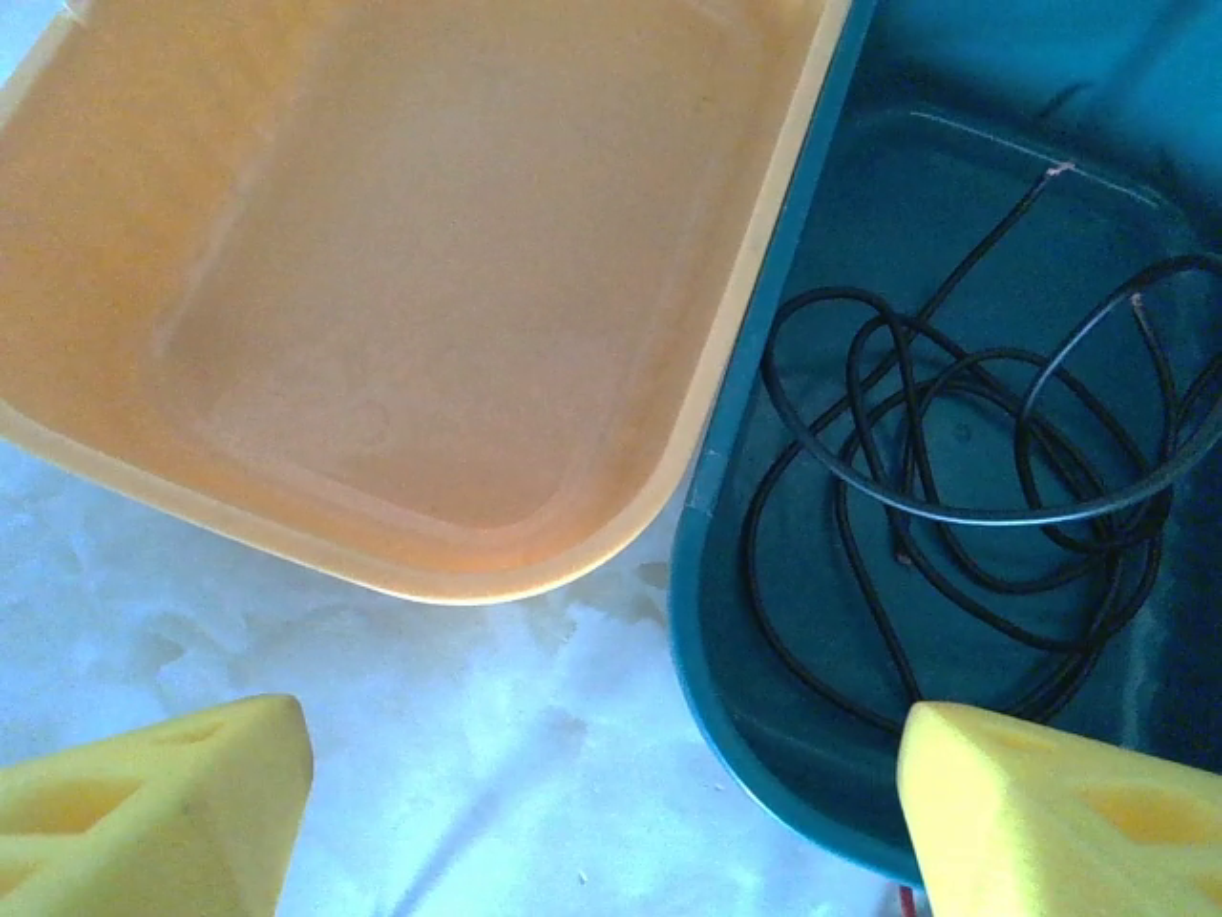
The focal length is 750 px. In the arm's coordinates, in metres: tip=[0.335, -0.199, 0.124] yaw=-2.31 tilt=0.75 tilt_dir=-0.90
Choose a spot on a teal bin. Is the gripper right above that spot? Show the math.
Teal bin: pixel (1007, 161)
Where the gripper would land: (541, 709)
Offset right in the image ≈ 0.153 m
Offset up in the image ≈ 0.177 m
Image right, in the arm's axes = (cos(yaw), sin(yaw)) = (cos(-2.31), sin(-2.31)) = (-0.674, -0.739)
Image up, in the arm's axes = (-sin(yaw), cos(yaw)) = (0.739, -0.674)
Move = offset right × image right + offset up × image up = 0.153 × (-0.674, -0.739) + 0.177 × (0.739, -0.674) = (0.028, -0.232) m
Target = tip + move = (0.335, -0.199) + (0.028, -0.232) = (0.363, -0.431) m
Length of the move = √(0.028² + (-0.232)²) = 0.234 m
Lined up (within 0.02 m)? 0.234 ≥ 0.02, so no
